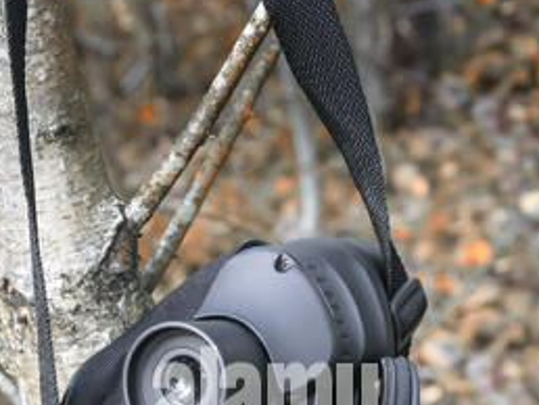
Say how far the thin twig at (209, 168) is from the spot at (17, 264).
4.0 in
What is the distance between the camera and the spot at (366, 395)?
25.7 in
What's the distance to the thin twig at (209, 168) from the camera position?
27.8 in
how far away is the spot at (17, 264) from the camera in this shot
26.3 in
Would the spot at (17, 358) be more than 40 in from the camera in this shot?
No
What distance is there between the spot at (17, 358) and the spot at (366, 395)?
6.2 in
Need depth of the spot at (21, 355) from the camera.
27.0 in
